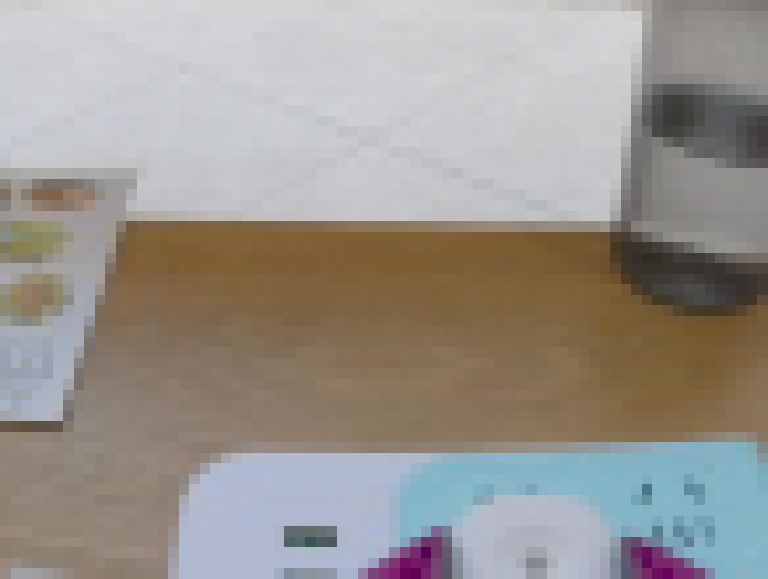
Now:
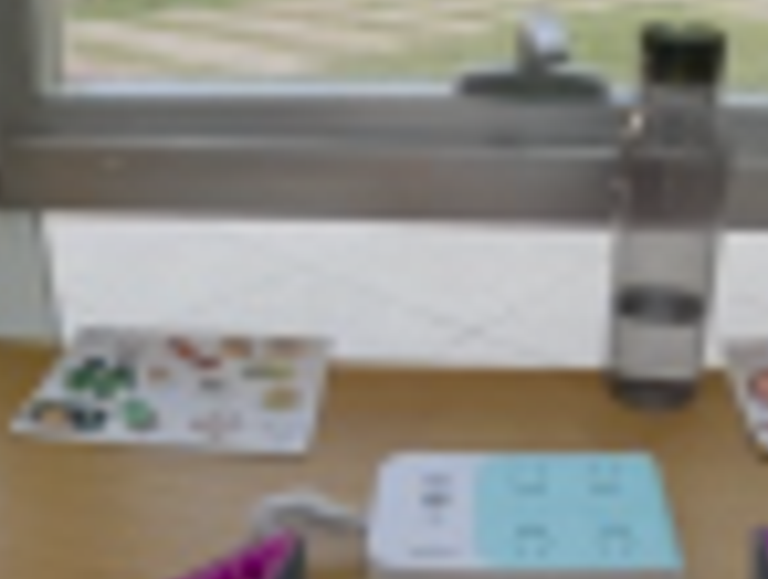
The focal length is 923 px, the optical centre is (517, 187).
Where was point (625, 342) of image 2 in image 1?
[657, 185]
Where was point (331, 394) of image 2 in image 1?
[116, 283]
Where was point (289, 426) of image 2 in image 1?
[36, 356]
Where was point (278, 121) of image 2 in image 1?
out of view
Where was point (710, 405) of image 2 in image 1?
out of view
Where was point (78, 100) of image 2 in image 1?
out of view
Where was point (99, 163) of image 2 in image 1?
out of view
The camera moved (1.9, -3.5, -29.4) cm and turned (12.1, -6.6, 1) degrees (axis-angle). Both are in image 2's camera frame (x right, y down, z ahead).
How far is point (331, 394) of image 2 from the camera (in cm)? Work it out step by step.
In image 1: (116, 283)
Lens distortion: too large to triangulate
Estimated depth ~ 61.8 cm
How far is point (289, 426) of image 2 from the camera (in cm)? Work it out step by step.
In image 1: (36, 356)
Lens distortion: too large to triangulate
Estimated depth ~ 57.5 cm
